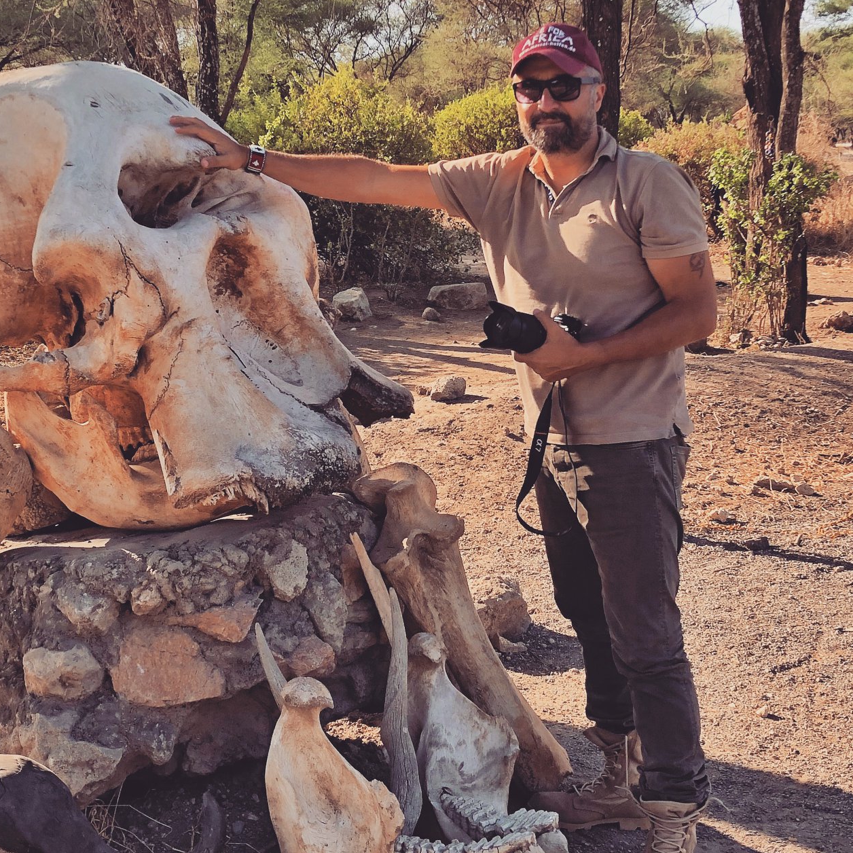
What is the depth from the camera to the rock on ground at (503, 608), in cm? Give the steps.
Edges: (496, 578), (514, 642)
Actual span across the view ≈ 26.6 cm
Apparent span = sqrt((514 - 496)^2 + (642 - 578)^2) = 66 px
Focal length ≈ 1060 px
Distance = focal length * actual span / apparent span = 1060 * 26.6 / 66 = 427.2 cm
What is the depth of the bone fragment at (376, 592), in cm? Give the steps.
Edges: (353, 533), (392, 637)
Actual span across the view ≈ 29.2 cm
Apparent span = sqrt((392 - 353)^2 + (637 - 533)^2) = 111 px
Distance = focal length * actual span / apparent span = 1060 * 29.2 / 111 = 278.8 cm
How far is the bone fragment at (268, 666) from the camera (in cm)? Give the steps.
Edges: (254, 624), (282, 702)
Actual span across the view ≈ 19.8 cm
Apparent span = sqrt((282 - 254)^2 + (702 - 624)^2) = 83 px
Distance = focal length * actual span / apparent span = 1060 * 19.8 / 83 = 252.9 cm
